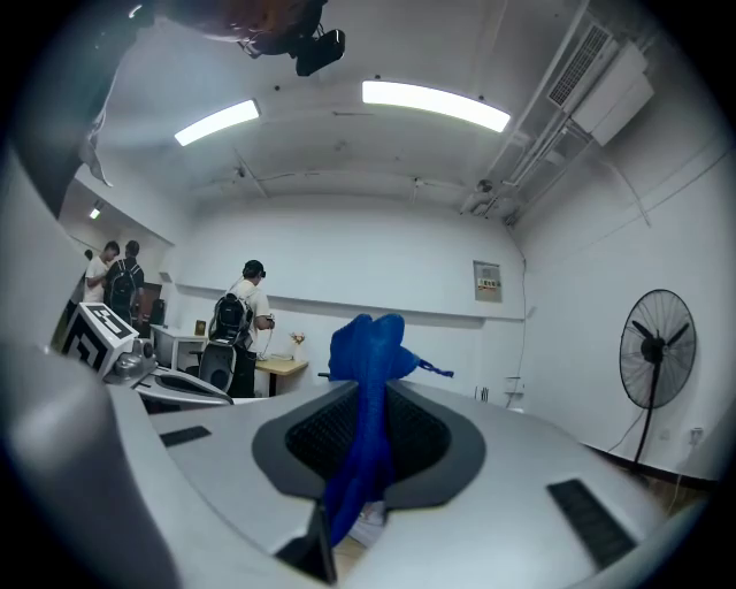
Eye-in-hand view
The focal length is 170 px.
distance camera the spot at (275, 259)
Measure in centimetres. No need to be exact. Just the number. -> 213
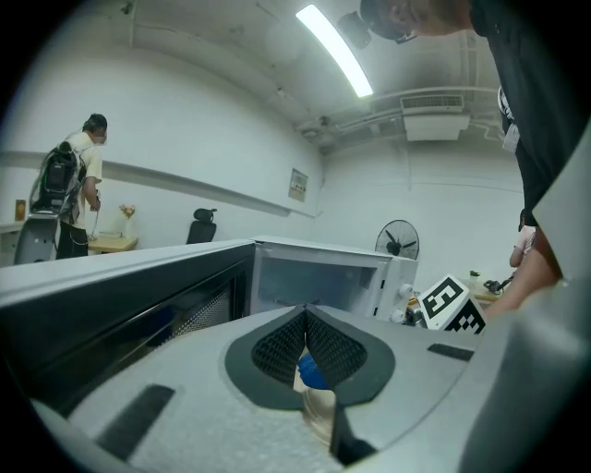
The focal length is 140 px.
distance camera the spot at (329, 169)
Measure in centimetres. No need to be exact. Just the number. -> 287
